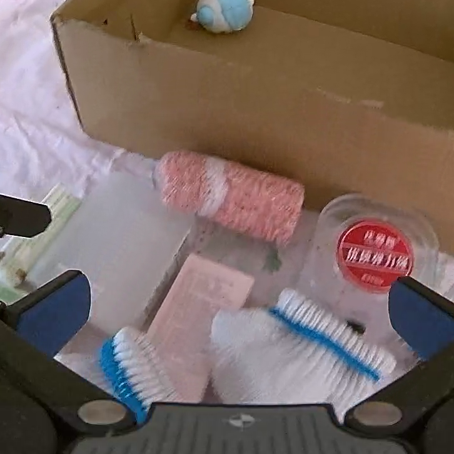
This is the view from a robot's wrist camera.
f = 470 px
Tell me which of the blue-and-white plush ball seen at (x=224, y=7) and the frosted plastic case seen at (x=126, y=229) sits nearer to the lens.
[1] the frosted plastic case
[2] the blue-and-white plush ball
[1]
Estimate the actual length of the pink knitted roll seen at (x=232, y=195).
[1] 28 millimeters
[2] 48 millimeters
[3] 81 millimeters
[3]
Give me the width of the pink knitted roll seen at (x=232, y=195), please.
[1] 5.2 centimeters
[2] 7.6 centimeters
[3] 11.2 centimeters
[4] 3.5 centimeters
[4]
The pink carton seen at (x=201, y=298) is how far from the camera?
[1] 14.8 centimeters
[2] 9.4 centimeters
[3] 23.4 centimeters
[3]
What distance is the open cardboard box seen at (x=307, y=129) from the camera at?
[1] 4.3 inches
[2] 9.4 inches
[2]
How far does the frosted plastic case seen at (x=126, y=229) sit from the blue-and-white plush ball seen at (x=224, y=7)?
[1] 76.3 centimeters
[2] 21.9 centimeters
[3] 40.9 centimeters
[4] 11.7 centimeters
[2]
